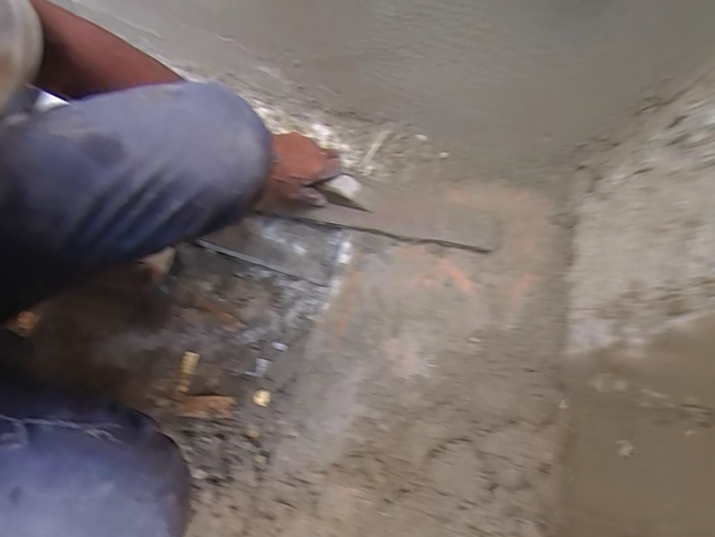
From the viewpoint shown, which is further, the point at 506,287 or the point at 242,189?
the point at 506,287

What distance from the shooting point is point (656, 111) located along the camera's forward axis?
56.7 cm

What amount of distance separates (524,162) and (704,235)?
1.047 ft

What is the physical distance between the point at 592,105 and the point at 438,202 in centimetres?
26.7

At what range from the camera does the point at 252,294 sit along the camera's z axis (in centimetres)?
65.9

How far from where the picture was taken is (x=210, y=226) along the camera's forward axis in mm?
386

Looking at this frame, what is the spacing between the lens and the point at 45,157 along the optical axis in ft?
1.079

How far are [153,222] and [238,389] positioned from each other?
0.337m

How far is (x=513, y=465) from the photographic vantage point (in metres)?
0.513

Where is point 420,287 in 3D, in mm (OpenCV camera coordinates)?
(100, 31, 635)

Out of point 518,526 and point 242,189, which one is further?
point 518,526

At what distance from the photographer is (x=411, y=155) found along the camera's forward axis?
2.322ft

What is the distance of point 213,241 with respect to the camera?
2.149 ft

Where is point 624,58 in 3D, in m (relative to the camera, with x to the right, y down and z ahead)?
(0.355, -0.278, 0.533)

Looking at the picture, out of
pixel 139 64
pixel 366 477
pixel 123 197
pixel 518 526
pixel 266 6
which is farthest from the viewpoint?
pixel 266 6

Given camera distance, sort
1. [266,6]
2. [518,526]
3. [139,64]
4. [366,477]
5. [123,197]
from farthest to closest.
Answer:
[266,6], [366,477], [518,526], [139,64], [123,197]

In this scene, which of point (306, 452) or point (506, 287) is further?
point (506, 287)

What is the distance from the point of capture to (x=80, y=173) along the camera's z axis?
0.331 meters

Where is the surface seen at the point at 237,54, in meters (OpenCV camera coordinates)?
(-0.202, -0.359, 0.675)

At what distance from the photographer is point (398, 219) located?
65.0 centimetres

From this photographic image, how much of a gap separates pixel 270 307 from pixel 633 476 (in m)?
0.513

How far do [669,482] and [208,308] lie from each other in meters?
0.612

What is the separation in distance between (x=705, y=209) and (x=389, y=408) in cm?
44.1
